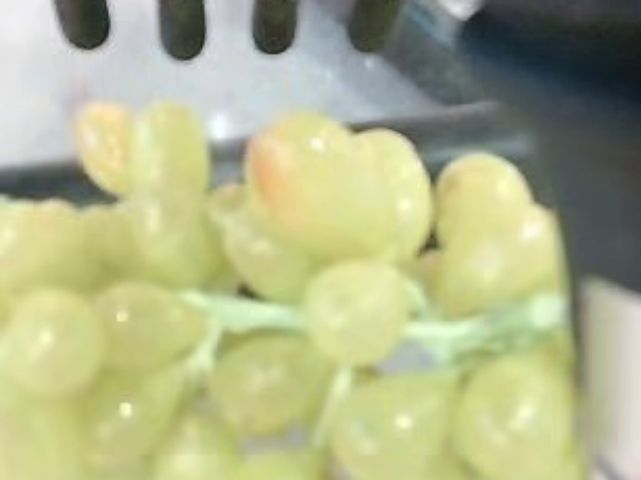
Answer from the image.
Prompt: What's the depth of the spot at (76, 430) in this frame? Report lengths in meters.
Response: 0.122 meters

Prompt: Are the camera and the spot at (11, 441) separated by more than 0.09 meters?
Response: Yes

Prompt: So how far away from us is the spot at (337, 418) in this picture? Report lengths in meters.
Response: 0.125 meters

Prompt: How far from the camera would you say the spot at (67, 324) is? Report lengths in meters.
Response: 0.118 meters

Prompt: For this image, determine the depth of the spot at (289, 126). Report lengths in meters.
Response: 0.135 meters

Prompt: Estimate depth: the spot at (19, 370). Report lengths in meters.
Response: 0.116 meters

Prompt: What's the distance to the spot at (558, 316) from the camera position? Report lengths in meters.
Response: 0.126 meters

